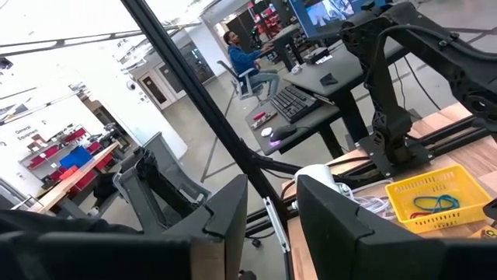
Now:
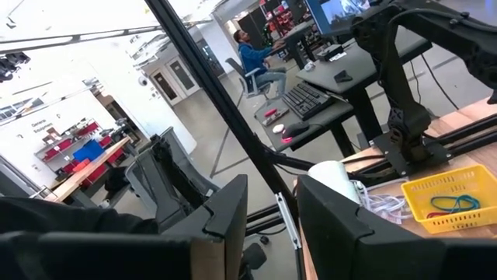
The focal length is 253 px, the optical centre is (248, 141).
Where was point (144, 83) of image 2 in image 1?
[133, 87]
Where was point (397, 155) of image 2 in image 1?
[382, 156]
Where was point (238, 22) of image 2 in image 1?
[227, 24]
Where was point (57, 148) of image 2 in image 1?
[43, 156]
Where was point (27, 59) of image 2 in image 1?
[9, 64]
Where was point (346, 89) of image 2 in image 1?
[332, 92]
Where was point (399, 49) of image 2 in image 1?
[385, 53]
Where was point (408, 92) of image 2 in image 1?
[392, 96]
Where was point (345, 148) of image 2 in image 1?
[333, 149]
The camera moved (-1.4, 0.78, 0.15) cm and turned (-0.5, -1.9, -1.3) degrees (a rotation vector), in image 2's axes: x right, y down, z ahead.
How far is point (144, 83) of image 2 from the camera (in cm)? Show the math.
In image 1: (133, 87)
Lens distortion: small
Corrected for the turn = (133, 87) rotated by (0.5, 1.9, 1.3) degrees = (144, 83)
Shift in x = 144 - 144 = 0 px, too small to triangulate
Depth ≈ 436.5 cm
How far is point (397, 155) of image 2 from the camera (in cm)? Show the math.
In image 1: (382, 156)
Lens distortion: small
Corrected for the turn = (382, 156) rotated by (0.5, 1.9, 1.3) degrees = (393, 157)
Shift in x = 393 - 397 = -4 px, too small to triangulate
Depth ≈ 69.7 cm
